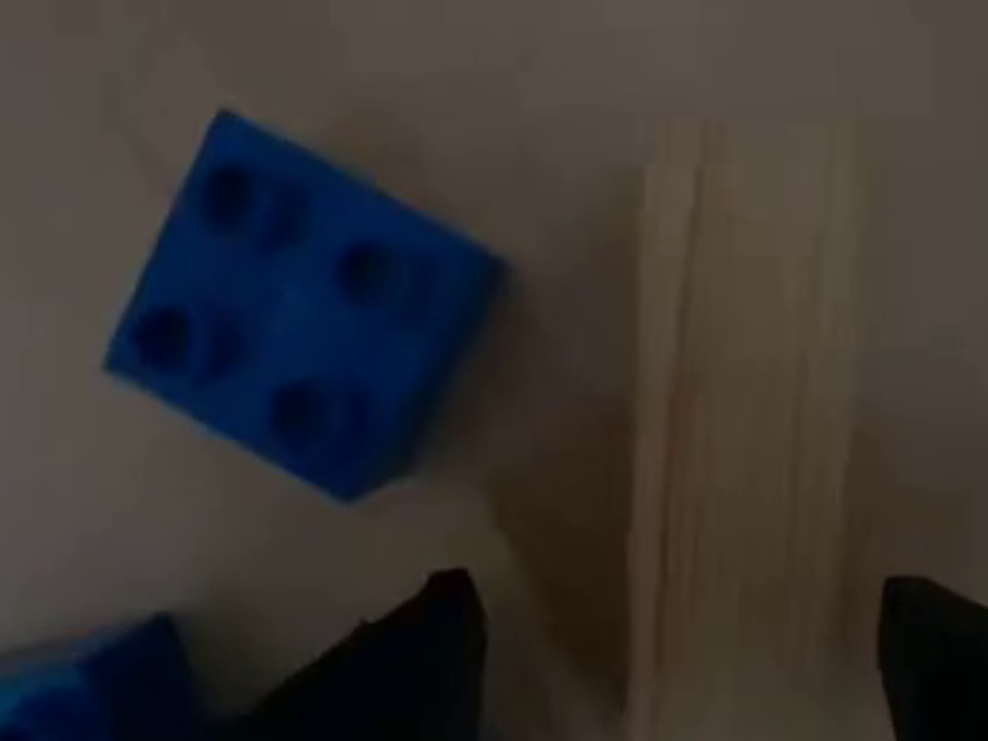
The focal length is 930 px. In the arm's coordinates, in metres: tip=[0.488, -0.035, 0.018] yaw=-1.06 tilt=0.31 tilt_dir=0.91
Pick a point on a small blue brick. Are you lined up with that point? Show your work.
Small blue brick: pixel (303, 317)
Spot straight below the gripper: (700, 608)
Error right in the image: about -0.042 m
Error up in the image: about 0.035 m
Image right, in the arm's axes = (cos(yaw), sin(yaw)) = (cos(-1.06), sin(-1.06)) = (0.489, -0.872)
Image up, in the arm's axes = (-sin(yaw), cos(yaw)) = (0.872, 0.489)
Move = error right * image right + error up * image up = -0.042 * (0.489, -0.872) + 0.035 * (0.872, 0.489) = (0.010, 0.054) m
Target = tip + move = (0.488, -0.035) + (0.010, 0.054) = (0.498, 0.019) m
Distance to move = sqrt(0.010^2 + 0.054^2) = 0.055 m
Lined up (within 0.02 m)? 0.055 >= 0.02, so no
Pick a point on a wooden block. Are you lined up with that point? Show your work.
Wooden block: pixel (751, 182)
Spot straight below the gripper: (700, 608)
Error right in the image: about 0.005 m
Error up in the image: about 0.052 m
Image right, in the arm's axes = (cos(yaw), sin(yaw)) = (cos(-1.06), sin(-1.06)) = (0.489, -0.872)
Image up, in the arm's axes = (-sin(yaw), cos(yaw)) = (0.872, 0.489)
Move = error right * image right + error up * image up = 0.005 * (0.489, -0.872) + 0.052 * (0.872, 0.489) = (0.048, 0.021) m
Target = tip + move = (0.488, -0.035) + (0.048, 0.021) = (0.536, -0.014) m
Distance to move = sqrt(0.048^2 + 0.021^2) = 0.052 m
Lined up (within 0.02 m)? 0.052 >= 0.02, so no
